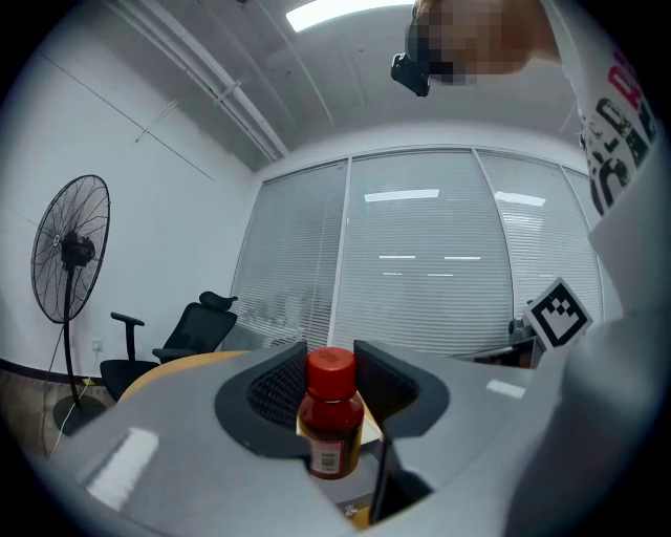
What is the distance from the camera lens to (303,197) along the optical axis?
54.87 inches

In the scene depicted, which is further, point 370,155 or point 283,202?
point 283,202

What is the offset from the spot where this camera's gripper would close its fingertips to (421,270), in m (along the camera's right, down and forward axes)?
(0.528, -0.031, 0.773)

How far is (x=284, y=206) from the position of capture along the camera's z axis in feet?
4.761

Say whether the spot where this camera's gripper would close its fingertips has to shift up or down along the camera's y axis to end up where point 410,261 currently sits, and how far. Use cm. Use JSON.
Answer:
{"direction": "up", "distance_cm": 8.3}

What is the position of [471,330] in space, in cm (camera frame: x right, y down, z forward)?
(77.3, 36.2, 68.3)

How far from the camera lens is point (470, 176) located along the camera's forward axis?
0.896 meters

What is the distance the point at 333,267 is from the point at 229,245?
3.944 ft

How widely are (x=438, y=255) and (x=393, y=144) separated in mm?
1130

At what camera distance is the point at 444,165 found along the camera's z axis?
998 millimetres

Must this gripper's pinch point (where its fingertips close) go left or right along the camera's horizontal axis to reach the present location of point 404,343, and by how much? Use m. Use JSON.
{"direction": "right", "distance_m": 0.394}

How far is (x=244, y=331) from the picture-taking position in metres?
1.216

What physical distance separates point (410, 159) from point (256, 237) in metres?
1.593

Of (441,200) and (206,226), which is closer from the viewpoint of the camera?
(441,200)

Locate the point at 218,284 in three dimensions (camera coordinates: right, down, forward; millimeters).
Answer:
(-1138, 182, 1360)

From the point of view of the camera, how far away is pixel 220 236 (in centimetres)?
141.3

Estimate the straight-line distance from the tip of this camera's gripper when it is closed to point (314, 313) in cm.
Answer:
98.4

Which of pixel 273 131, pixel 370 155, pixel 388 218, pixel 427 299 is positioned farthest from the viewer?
pixel 273 131

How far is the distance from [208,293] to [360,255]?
128.3 cm

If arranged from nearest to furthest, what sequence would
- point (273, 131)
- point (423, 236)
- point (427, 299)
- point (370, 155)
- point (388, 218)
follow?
point (427, 299) < point (423, 236) < point (388, 218) < point (370, 155) < point (273, 131)

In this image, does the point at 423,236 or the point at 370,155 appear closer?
the point at 423,236

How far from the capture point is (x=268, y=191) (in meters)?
1.627

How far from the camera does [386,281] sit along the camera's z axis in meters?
0.941

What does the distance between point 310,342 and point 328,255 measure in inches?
24.36

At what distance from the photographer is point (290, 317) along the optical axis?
1.101 metres

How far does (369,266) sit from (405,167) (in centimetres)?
90.8

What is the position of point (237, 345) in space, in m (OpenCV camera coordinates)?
(-0.864, 0.714, 1.207)
